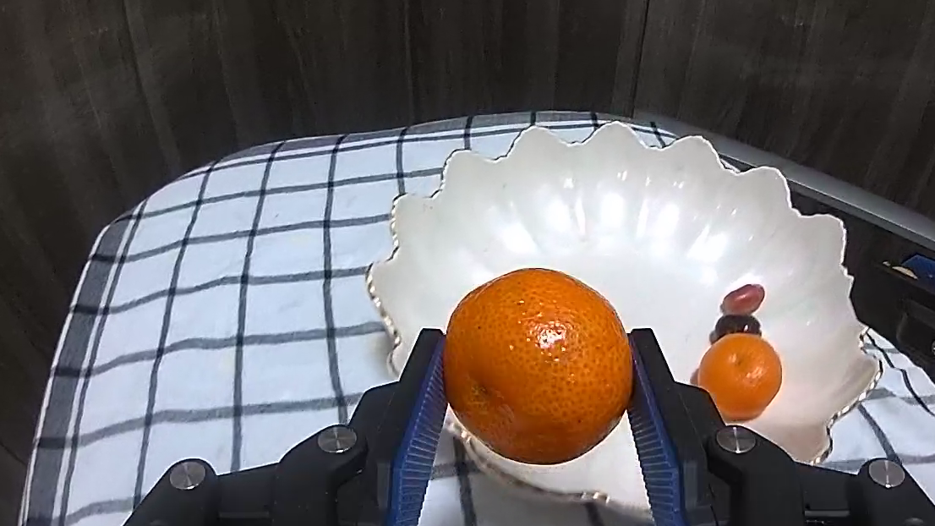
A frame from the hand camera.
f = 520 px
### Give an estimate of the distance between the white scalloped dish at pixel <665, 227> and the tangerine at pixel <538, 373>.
Approx. 290 millimetres.

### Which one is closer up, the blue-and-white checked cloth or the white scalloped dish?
The blue-and-white checked cloth.

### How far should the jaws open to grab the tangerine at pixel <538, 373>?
Approx. 39 millimetres.

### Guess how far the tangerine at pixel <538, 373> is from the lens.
Approx. 95 millimetres.

